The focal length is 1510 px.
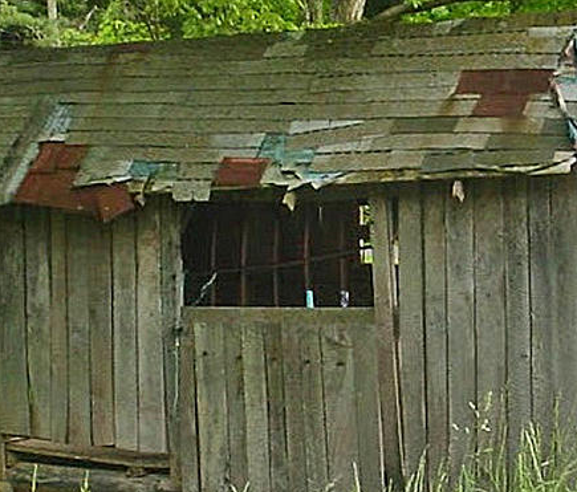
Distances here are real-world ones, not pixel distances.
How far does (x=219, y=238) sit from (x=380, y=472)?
10.9 ft

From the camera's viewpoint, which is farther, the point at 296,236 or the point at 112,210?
the point at 296,236

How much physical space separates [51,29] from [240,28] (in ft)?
61.6

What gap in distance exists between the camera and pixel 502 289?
8.96 metres

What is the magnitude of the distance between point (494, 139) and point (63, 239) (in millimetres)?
3323

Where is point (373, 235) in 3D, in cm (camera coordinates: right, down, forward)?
(52, -7, 929)

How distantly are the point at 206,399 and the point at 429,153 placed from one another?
2309 millimetres

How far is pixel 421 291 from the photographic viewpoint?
9169mm

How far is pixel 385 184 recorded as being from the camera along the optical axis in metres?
9.11

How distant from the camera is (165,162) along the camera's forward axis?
9.87 meters

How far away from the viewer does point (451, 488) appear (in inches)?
361

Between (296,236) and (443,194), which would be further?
(296,236)

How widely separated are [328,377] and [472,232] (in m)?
1.34

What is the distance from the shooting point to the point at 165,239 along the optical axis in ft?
33.1

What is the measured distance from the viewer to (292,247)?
490 inches

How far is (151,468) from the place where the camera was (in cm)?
1044

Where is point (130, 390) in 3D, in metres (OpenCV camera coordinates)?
(-1.07, 0.99, 10.36)

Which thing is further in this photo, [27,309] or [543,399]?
[27,309]

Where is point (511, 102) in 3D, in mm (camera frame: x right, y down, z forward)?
(1331, -856, 9013)

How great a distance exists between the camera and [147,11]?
16.8m

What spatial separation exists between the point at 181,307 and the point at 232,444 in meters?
0.97
